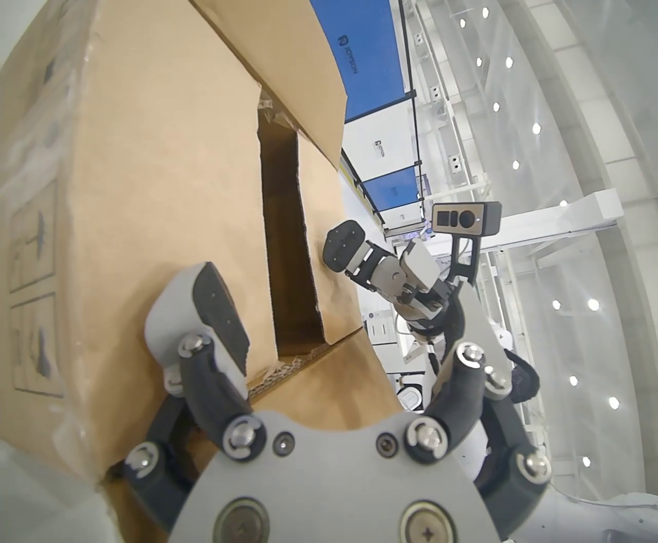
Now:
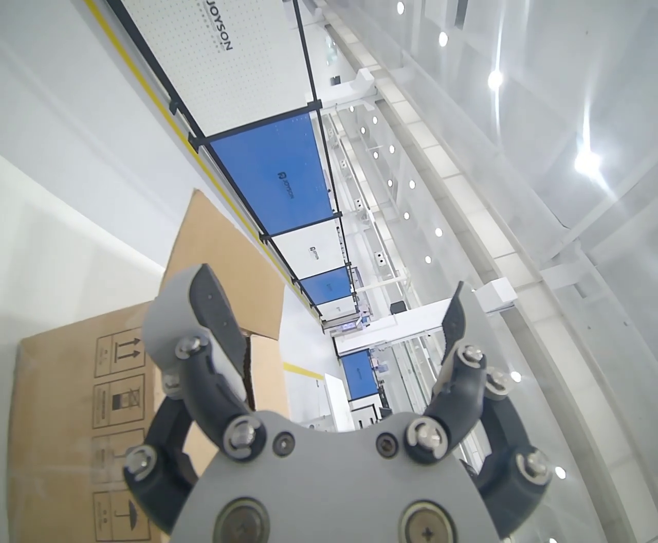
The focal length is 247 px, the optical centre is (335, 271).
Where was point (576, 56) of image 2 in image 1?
out of view
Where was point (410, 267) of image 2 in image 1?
[491, 173]
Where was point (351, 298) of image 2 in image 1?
[418, 205]
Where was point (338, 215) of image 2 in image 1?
[411, 95]
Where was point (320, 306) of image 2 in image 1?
[383, 213]
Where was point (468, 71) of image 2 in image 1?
out of view
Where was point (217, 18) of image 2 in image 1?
out of view
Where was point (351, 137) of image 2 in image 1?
[432, 1]
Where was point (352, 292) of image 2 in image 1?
[420, 198]
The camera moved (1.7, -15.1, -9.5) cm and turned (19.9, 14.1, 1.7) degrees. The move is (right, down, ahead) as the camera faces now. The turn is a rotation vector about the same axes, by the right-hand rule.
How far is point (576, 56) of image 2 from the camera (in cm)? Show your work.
In image 1: out of view, so can't triangulate
Depth ≈ 397.2 cm
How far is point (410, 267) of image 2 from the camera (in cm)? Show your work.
In image 1: (491, 173)
Lens distortion: small
With the camera's turn undone = (491, 173) rotated by (-19.9, -14.1, -1.7) degrees = (407, 266)
Disparity in x = 407 - 410 = -3 px, too small to triangulate
Depth ≈ 907.3 cm
